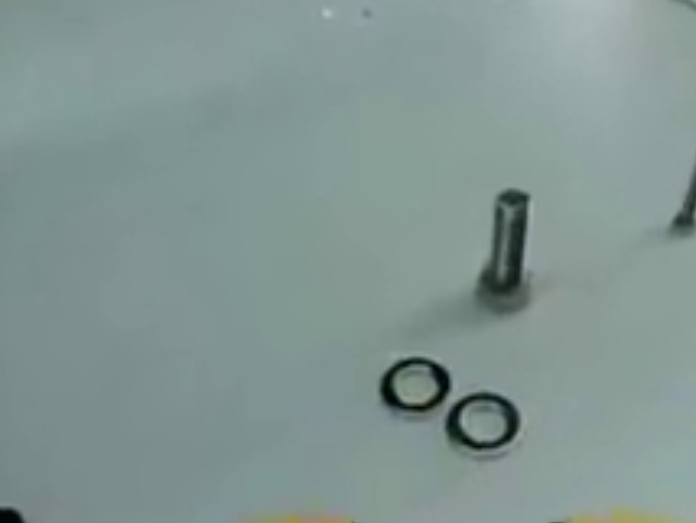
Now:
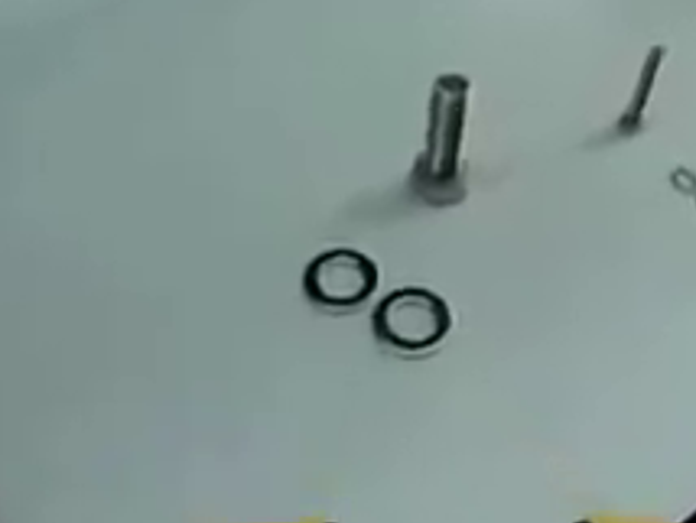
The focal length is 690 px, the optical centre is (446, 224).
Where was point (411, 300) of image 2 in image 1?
[482, 404]
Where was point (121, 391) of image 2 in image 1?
[208, 491]
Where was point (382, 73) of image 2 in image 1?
[445, 185]
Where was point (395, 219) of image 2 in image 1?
[464, 327]
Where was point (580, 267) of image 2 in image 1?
[640, 365]
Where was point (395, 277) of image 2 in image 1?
[466, 383]
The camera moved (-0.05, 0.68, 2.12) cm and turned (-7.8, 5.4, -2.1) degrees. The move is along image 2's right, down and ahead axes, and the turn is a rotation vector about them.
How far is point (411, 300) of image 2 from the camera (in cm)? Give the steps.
In image 1: (482, 404)
Lens distortion: small
With the camera's turn undone = (482, 404) rotated by (7.8, -5.4, 2.1) degrees = (412, 306)
Disparity in y = 306 - 300 = 6 px, too small to triangulate
Depth ≈ 31.8 cm
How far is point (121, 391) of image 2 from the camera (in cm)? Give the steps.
In image 1: (208, 491)
Lens distortion: too large to triangulate
Depth ≈ 27.0 cm
